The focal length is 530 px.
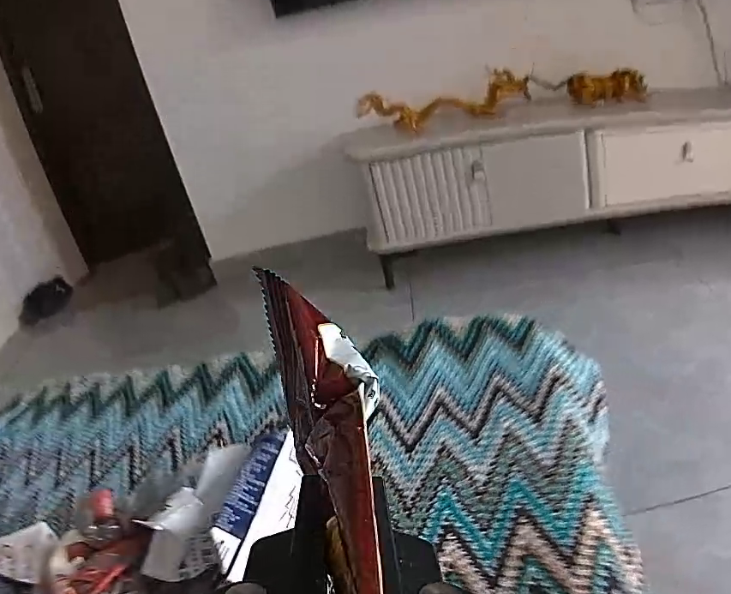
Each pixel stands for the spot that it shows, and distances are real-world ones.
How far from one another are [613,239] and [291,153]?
1.012m

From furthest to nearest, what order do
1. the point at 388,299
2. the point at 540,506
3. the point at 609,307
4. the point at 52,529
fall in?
1. the point at 388,299
2. the point at 609,307
3. the point at 52,529
4. the point at 540,506

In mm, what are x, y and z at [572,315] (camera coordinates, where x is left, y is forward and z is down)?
(-495, 1196, 36)

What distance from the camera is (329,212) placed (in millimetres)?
1686

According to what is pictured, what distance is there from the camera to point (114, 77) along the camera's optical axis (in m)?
2.038

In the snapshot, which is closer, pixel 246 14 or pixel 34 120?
pixel 246 14

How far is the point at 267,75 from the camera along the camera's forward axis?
1476 mm

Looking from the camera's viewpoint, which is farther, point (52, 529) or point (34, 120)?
point (34, 120)

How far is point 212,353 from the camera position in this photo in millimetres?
1455

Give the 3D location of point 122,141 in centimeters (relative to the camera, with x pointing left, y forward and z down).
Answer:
(109.9, 218.6, -74.6)

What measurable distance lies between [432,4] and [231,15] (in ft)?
1.910

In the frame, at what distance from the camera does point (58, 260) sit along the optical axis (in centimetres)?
234.8

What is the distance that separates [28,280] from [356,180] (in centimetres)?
170.4

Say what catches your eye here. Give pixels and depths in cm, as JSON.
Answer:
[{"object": "blanket", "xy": [503, 427], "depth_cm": 32.7}, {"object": "flat dark red snack wrapper", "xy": [332, 427], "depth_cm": 9.9}, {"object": "dark door", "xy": [74, 101], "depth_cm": 209.5}, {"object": "pale TV cabinet", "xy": [606, 170], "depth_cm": 130.9}]

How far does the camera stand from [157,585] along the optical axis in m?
0.255

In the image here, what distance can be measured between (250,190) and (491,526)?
5.106ft

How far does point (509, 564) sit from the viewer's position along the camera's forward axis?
0.241 meters

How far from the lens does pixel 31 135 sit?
2.166 meters
